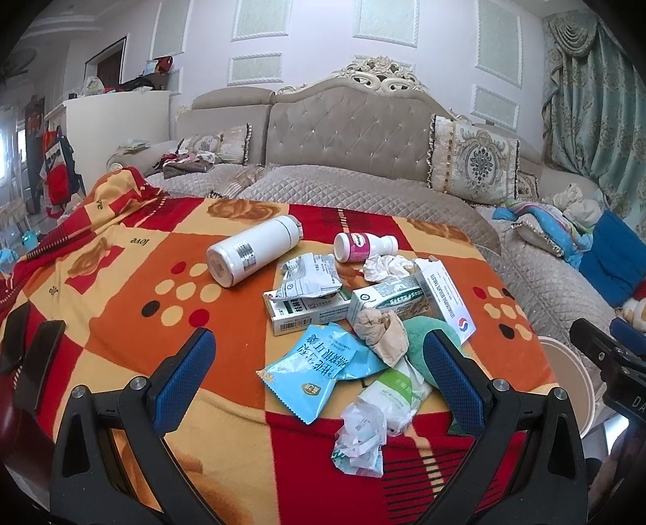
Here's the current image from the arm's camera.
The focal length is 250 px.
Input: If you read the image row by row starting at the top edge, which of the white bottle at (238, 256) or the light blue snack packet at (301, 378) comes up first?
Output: the white bottle
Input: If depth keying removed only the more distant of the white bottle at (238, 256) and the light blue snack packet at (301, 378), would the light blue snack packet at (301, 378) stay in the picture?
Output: yes
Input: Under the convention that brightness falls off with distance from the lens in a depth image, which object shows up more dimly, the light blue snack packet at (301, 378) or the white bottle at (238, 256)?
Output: the white bottle
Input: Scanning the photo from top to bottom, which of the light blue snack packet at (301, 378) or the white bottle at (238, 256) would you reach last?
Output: the light blue snack packet
